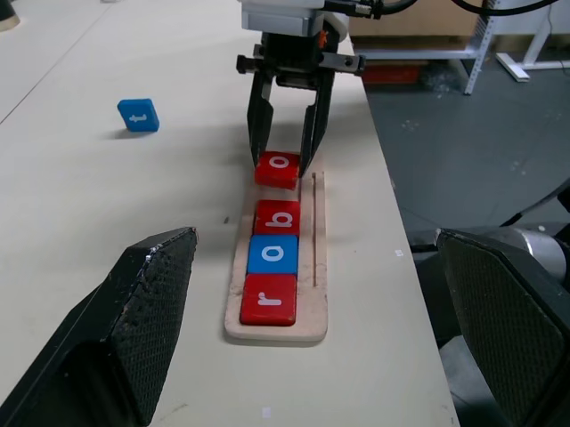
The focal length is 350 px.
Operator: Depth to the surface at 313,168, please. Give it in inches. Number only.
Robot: 11.7
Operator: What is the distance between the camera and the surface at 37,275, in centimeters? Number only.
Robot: 23.7
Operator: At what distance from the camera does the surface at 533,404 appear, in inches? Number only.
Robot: 2.5
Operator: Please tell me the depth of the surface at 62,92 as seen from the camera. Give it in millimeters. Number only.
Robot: 401
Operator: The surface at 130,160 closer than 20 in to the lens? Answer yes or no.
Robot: Yes
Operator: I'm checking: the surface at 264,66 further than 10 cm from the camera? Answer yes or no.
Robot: Yes
